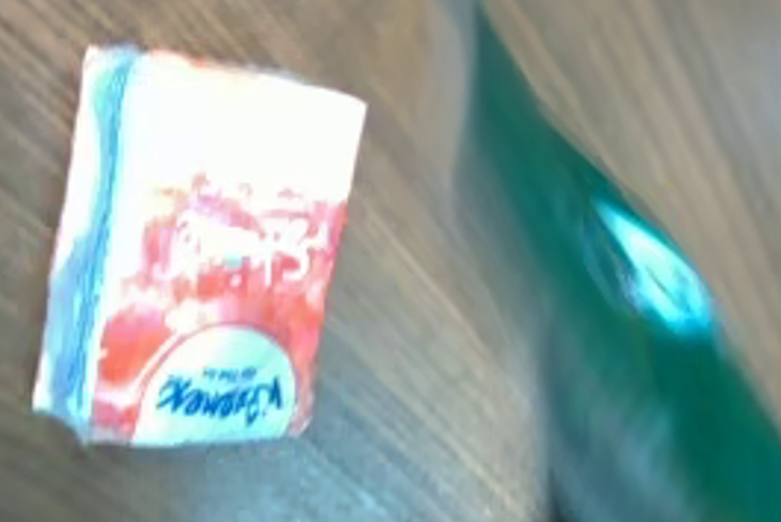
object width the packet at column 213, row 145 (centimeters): 5.5
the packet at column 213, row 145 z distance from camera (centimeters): 17.9
